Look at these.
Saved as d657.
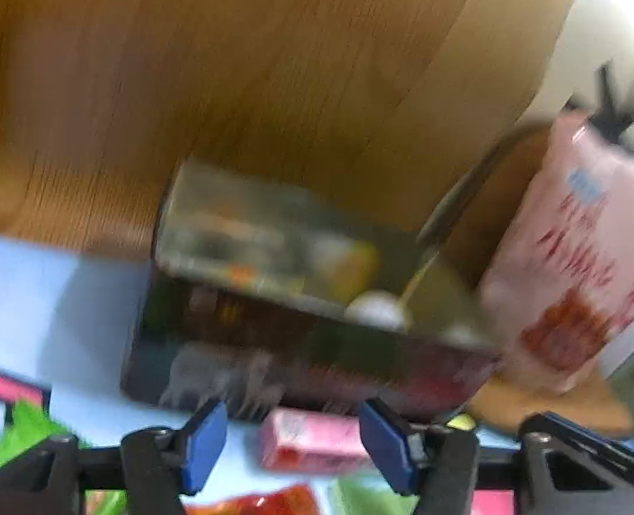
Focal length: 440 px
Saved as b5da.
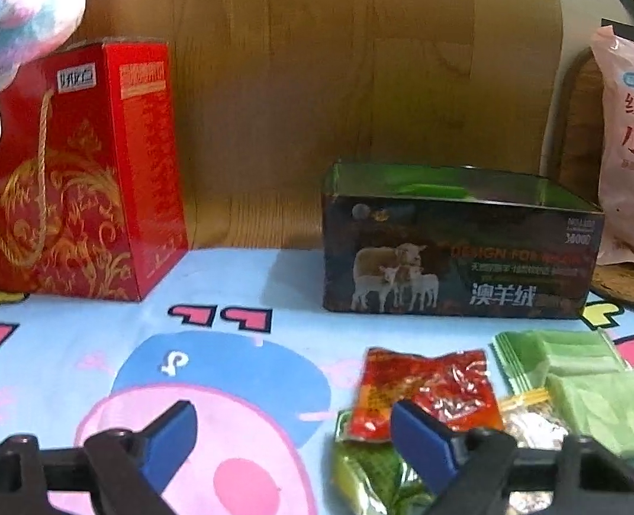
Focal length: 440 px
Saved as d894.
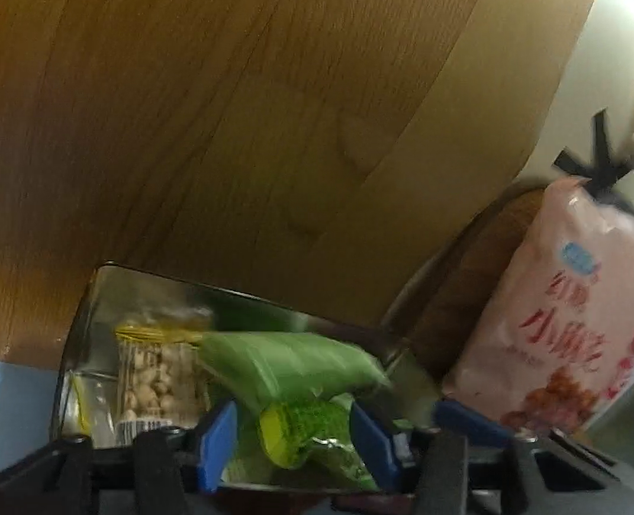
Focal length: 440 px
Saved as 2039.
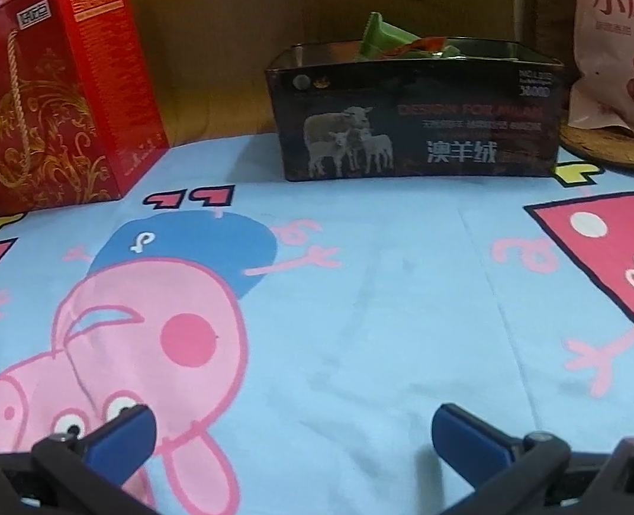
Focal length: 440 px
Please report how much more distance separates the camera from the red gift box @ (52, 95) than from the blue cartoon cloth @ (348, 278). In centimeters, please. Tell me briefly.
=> Roughly 6.1 cm farther from the camera.
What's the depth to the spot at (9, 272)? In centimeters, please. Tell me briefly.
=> Estimated at 27.5 cm.
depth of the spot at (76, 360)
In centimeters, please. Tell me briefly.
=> 19.9 cm from the camera.
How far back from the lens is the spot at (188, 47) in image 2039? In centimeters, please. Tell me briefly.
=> Close to 38.3 cm.
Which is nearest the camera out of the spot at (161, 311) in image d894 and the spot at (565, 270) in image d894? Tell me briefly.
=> The spot at (161, 311) in image d894 is in front.
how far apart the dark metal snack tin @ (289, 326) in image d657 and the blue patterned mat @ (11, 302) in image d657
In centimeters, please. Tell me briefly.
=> 16.2 cm or so.
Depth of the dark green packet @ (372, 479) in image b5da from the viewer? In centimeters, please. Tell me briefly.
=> Close to 16.4 cm.
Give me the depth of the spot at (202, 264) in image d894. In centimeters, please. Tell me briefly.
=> 25.3 cm or so.
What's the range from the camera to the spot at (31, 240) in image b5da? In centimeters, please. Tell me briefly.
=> I'd estimate 30.5 cm.
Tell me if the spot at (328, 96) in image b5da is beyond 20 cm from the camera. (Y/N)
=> Y
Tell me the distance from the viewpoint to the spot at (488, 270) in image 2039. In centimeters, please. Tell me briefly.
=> It's about 21.4 cm away.
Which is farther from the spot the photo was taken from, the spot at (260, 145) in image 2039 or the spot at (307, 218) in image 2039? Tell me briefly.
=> The spot at (260, 145) in image 2039.
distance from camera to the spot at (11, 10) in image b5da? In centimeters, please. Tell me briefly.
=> Close to 21.7 cm.
